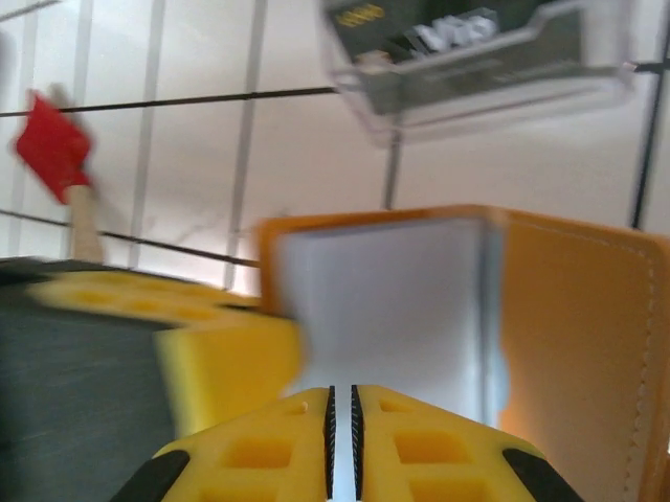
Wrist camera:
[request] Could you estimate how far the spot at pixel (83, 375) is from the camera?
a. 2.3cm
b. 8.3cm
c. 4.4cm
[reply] b
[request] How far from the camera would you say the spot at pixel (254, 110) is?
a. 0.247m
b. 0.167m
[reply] a
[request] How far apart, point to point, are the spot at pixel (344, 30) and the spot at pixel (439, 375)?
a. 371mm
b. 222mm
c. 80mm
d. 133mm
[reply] d
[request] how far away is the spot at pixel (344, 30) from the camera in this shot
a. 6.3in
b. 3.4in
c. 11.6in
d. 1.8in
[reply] a
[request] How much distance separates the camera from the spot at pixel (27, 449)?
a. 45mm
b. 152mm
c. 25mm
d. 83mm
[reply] d
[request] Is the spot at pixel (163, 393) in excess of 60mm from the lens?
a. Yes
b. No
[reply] a
